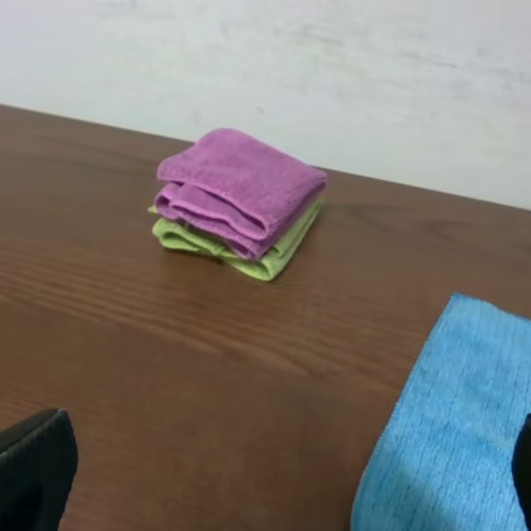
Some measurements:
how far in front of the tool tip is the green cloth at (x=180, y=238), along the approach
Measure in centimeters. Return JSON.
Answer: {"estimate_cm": 31.3}
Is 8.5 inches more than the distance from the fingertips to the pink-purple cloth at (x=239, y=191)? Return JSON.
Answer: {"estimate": false}
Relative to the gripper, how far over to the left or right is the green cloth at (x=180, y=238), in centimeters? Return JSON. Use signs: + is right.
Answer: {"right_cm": -9.6}
